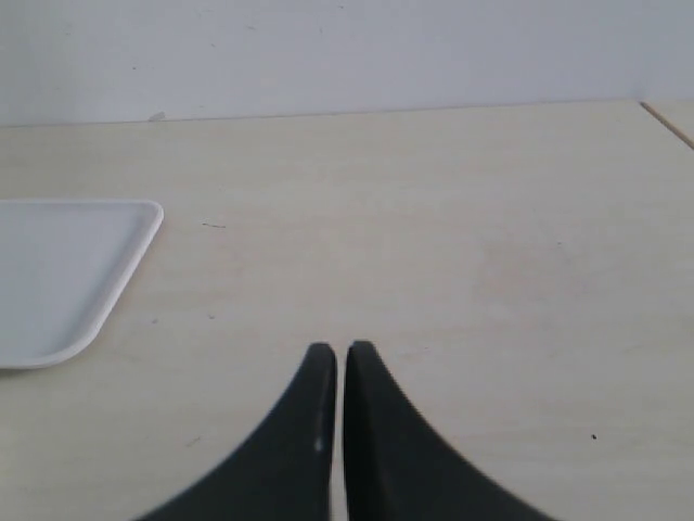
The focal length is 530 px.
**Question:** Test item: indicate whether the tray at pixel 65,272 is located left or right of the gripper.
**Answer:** Left.

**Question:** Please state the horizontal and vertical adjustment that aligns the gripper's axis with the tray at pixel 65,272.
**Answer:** Left 21.9 cm; down 10.3 cm.

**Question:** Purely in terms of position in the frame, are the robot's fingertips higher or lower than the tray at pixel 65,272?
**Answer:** Lower.

